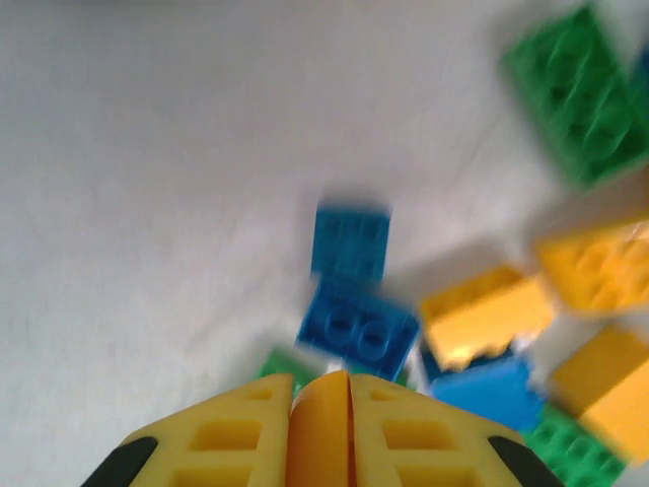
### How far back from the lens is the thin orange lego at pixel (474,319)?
161 mm

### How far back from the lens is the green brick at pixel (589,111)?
151 mm

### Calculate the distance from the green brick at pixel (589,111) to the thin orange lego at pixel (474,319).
91 mm

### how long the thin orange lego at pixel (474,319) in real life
49 mm

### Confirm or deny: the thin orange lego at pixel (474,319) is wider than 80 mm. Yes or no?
no

